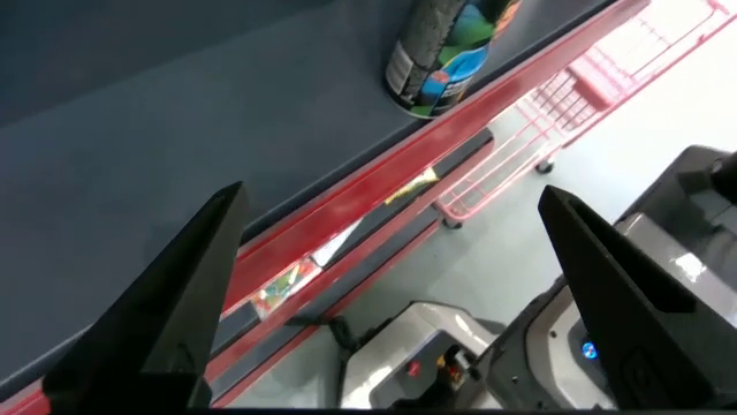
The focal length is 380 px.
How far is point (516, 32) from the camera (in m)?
0.36
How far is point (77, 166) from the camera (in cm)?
22.5
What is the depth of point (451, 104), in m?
0.29
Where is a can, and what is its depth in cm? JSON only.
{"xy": [451, 29], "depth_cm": 22.5}
